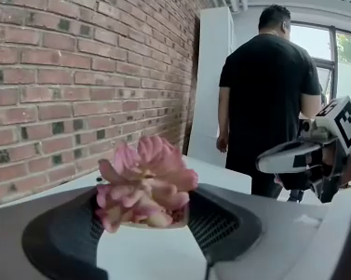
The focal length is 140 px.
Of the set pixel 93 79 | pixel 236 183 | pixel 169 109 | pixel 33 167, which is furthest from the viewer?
pixel 169 109

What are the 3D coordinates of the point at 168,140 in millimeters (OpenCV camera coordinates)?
(-59, 8, 1133)

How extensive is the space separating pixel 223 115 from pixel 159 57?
565 mm

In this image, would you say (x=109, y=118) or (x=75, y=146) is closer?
(x=75, y=146)

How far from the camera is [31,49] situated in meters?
0.214

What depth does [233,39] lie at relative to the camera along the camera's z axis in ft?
4.288

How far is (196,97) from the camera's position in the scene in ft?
4.151

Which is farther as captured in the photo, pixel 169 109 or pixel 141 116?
pixel 169 109

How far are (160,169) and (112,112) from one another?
569mm

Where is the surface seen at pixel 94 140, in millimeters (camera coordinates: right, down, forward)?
(-333, 11, 522)

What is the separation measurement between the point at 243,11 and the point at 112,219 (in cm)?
295.6

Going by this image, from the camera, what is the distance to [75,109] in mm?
409

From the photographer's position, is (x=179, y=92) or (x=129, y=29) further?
(x=179, y=92)

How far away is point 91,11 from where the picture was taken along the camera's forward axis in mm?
321

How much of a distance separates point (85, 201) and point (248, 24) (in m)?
2.958

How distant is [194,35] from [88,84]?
117.2 centimetres

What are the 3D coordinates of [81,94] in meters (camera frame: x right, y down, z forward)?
(-0.334, -0.159, 0.412)

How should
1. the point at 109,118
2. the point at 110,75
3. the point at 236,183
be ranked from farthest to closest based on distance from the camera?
the point at 236,183, the point at 109,118, the point at 110,75

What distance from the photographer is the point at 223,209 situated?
6.6cm

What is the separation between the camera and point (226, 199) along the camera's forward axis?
0.072 meters

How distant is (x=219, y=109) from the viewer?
3.122 ft

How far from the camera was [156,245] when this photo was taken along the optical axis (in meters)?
0.333

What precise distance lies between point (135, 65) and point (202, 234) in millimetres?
704
